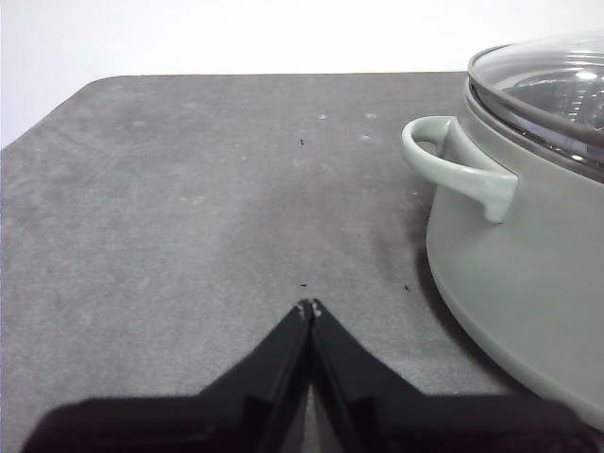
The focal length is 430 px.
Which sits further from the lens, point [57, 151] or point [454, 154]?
point [57, 151]
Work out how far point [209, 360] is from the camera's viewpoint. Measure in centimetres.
roughly 25 cm
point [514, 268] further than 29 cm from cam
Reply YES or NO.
NO
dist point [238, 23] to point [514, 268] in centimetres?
roughly 64 cm
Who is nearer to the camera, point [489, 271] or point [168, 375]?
point [489, 271]
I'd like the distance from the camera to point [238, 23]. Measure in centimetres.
roughly 69 cm
